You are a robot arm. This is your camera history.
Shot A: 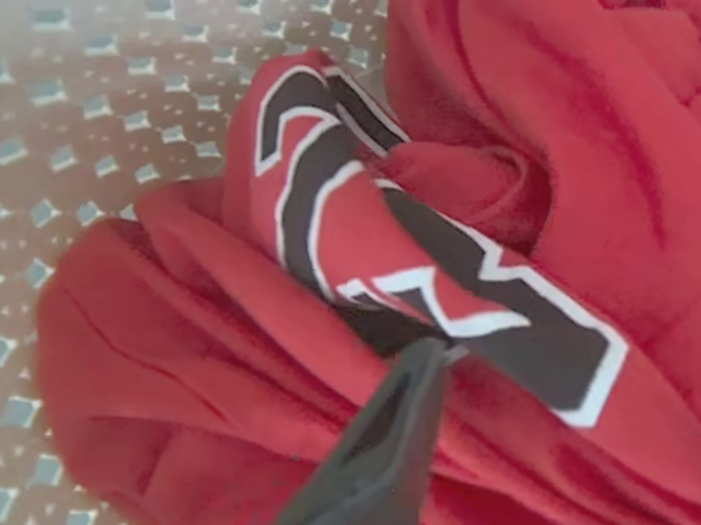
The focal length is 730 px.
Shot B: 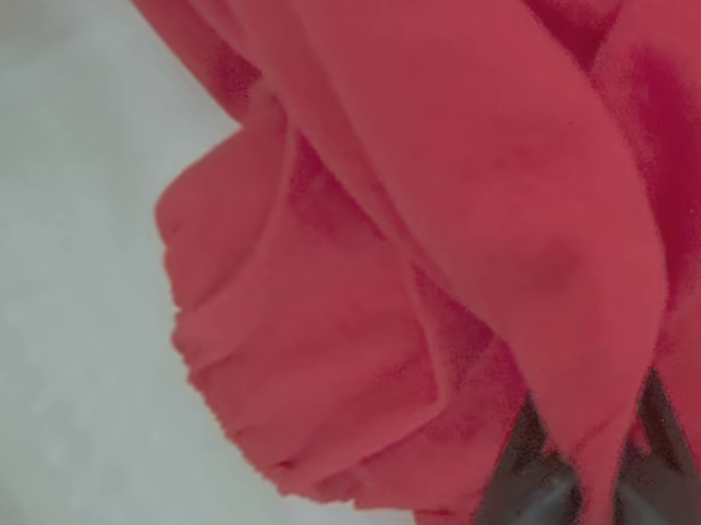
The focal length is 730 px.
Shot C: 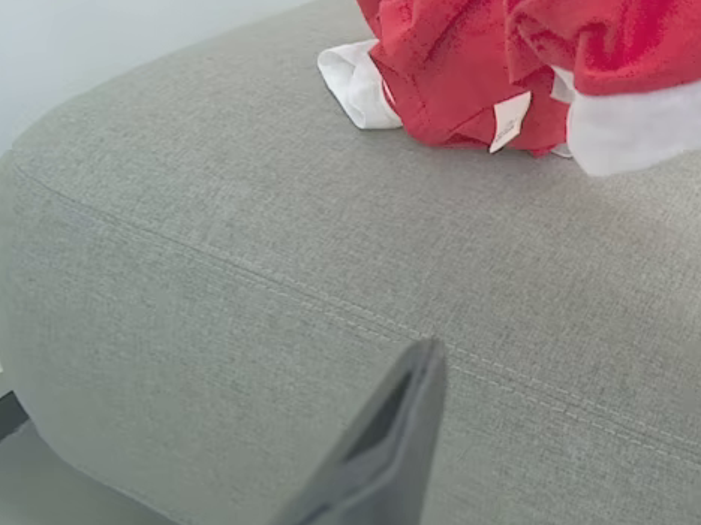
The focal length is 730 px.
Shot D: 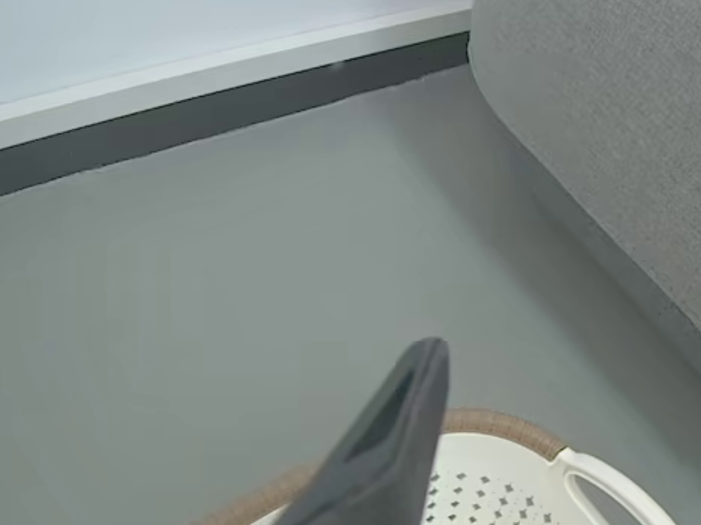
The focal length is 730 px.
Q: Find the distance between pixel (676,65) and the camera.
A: approximately 37.1cm
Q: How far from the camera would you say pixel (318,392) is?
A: approximately 51.9cm
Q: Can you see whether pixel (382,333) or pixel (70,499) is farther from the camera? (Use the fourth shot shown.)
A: pixel (382,333)
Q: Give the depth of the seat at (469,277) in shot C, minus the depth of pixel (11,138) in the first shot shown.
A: 19.2cm
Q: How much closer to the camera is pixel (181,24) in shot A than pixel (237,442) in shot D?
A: 30.1cm
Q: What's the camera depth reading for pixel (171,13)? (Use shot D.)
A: approximately 57.3cm
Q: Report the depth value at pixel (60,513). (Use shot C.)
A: approximately 67.1cm
